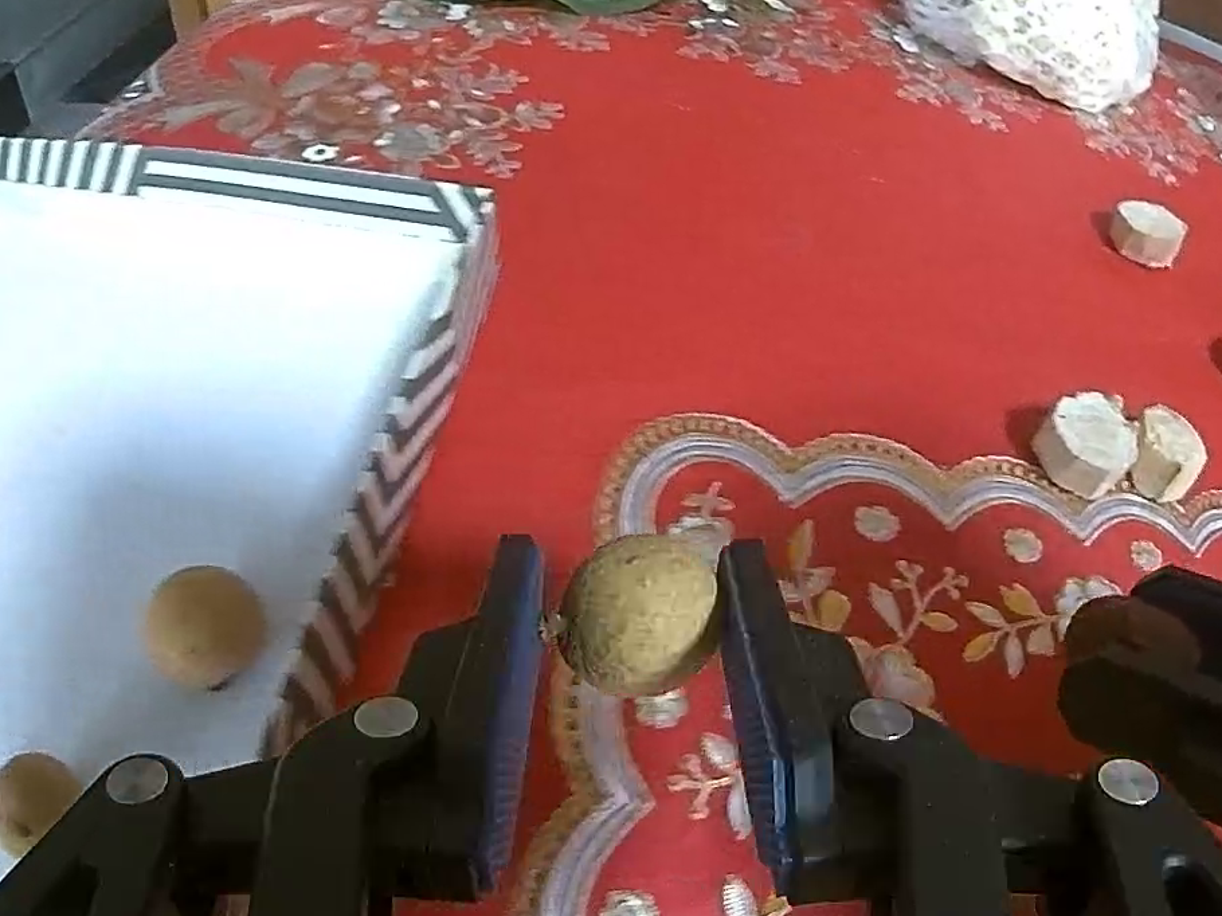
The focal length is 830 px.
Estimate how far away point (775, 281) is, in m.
0.270
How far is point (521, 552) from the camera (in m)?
0.112
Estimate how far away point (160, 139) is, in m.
0.299
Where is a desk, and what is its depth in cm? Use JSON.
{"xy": [839, 245], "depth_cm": 28.6}
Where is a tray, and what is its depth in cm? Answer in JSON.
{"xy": [423, 419], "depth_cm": 19.4}
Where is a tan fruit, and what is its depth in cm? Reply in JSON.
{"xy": [645, 614], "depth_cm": 10.4}
